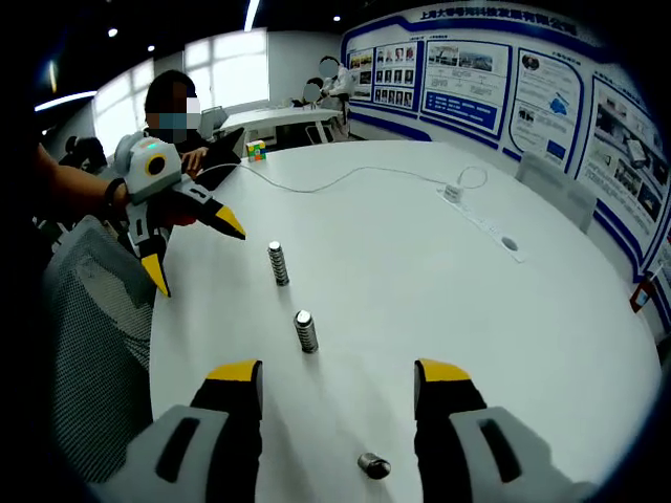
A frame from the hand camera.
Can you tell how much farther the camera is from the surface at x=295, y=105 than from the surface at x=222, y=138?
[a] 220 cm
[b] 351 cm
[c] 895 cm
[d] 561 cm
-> a
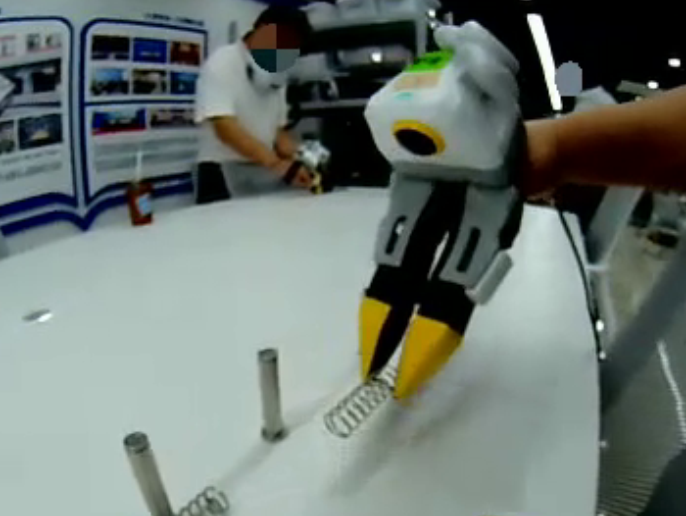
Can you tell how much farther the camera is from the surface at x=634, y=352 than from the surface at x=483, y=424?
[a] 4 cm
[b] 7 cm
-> a
